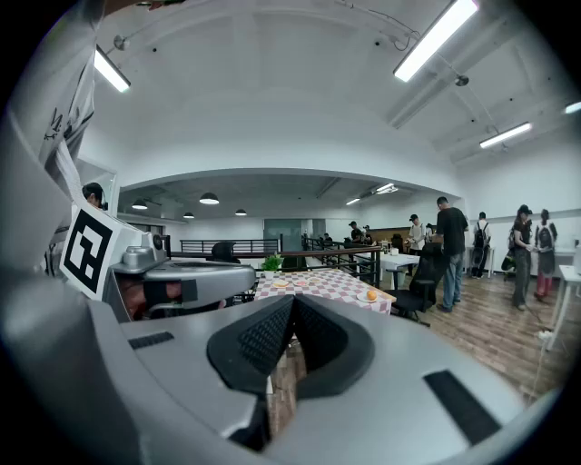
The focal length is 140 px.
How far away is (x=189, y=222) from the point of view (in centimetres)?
600.4

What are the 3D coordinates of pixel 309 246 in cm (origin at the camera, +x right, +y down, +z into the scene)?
(77.1, 83.2, 671.9)

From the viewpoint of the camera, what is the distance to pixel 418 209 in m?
3.927

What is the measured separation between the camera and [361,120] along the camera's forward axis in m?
1.965

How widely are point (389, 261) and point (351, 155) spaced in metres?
1.874

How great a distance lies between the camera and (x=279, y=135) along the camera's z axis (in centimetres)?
178.9

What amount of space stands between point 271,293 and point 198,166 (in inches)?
78.19

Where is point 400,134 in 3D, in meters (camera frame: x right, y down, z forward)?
(2.240, -1.990, 2.061)

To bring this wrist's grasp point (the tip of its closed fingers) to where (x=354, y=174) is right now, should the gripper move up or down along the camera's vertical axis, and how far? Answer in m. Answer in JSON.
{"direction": "up", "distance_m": 0.909}

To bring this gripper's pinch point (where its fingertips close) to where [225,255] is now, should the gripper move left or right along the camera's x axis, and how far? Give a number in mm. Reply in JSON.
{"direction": "left", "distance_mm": 624}

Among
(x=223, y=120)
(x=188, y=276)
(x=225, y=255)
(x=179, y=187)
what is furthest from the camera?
(x=179, y=187)

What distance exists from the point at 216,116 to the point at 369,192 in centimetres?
567.7

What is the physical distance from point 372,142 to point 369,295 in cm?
248.5

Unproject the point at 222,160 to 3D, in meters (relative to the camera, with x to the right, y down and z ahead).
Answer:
(-1.007, -0.991, 1.691)

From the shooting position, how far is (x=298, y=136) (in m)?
1.823

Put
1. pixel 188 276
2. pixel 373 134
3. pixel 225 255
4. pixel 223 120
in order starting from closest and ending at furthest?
1. pixel 188 276
2. pixel 225 255
3. pixel 223 120
4. pixel 373 134

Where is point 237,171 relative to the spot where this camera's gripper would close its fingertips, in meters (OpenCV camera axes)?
(-0.797, -0.893, 1.673)

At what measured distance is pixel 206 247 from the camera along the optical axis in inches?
247.63

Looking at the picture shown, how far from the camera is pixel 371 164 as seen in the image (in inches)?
76.70

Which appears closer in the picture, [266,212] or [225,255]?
[225,255]

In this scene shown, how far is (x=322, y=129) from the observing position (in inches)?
73.90

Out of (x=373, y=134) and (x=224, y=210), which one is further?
(x=224, y=210)

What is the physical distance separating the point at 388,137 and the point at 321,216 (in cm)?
462.1

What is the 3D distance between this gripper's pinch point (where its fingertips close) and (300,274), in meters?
1.530

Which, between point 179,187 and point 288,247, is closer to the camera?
point 179,187

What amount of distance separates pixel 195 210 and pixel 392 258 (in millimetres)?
7717

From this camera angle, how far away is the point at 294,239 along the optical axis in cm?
692.0
